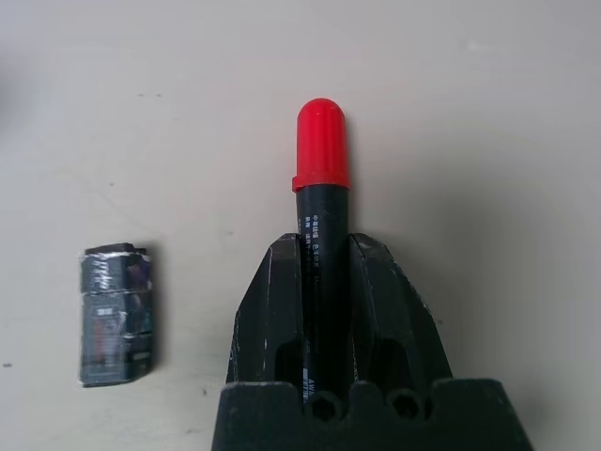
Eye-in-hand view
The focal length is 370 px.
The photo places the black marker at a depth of 4.5 inches.
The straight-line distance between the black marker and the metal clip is 2.6 inches.
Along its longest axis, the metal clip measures 1.7 inches.
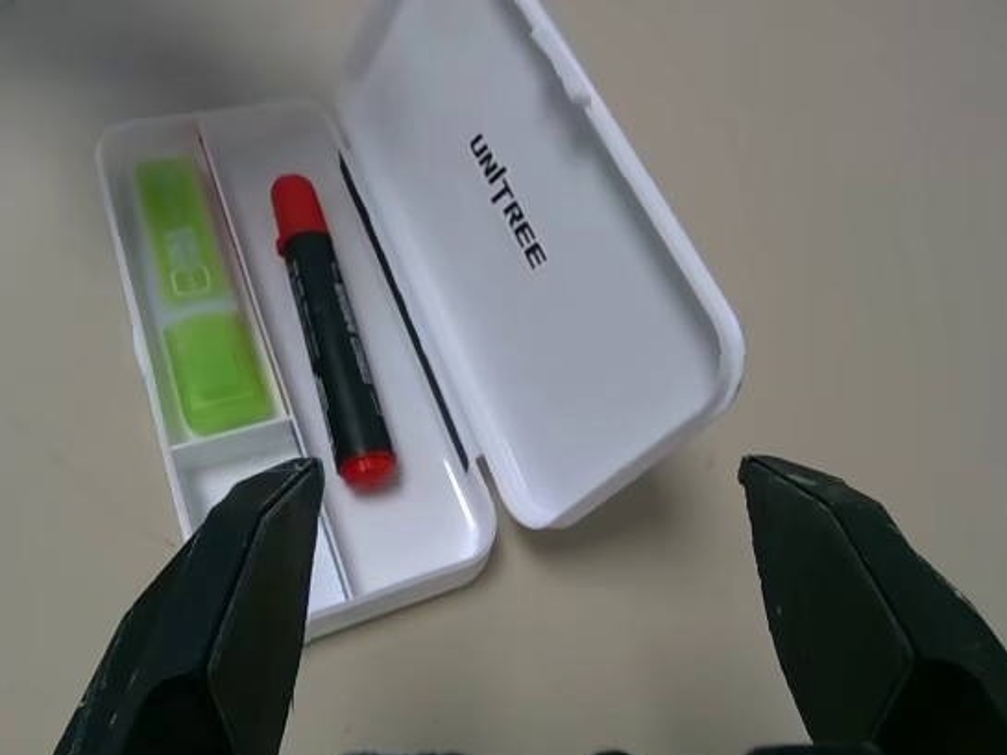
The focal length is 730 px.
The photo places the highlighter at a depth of 9.1 inches.
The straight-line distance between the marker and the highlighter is 1.8 inches.
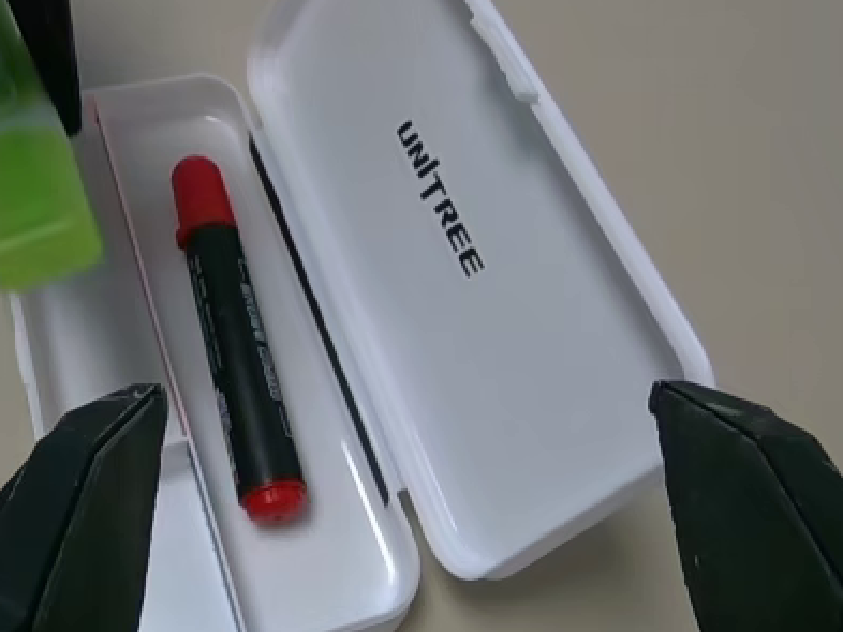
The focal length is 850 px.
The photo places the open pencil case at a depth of 9.1 inches.
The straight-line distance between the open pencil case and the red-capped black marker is 0.8 inches.
